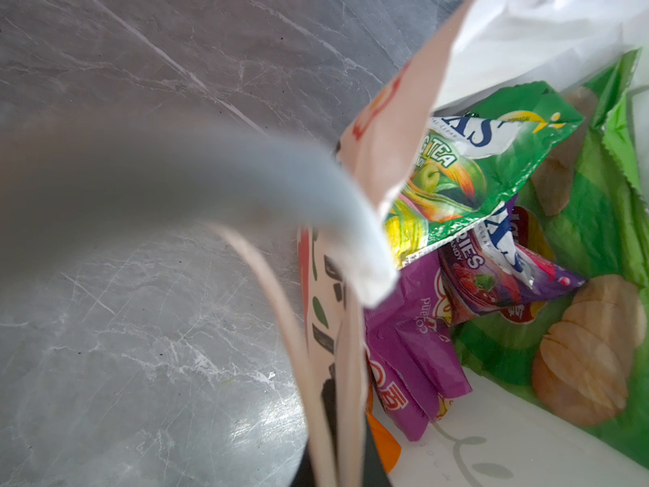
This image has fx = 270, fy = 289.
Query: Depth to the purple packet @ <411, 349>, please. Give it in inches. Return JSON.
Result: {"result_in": 7.1}
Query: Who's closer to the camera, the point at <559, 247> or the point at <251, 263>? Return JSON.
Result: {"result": "point at <559, 247>"}
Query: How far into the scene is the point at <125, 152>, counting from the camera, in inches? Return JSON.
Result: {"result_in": 11.0}
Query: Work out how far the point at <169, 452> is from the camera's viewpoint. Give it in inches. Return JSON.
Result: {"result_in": 10.7}
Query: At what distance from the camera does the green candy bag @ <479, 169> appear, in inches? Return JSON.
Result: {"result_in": 5.1}
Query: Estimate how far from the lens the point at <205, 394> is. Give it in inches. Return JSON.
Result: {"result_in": 11.0}
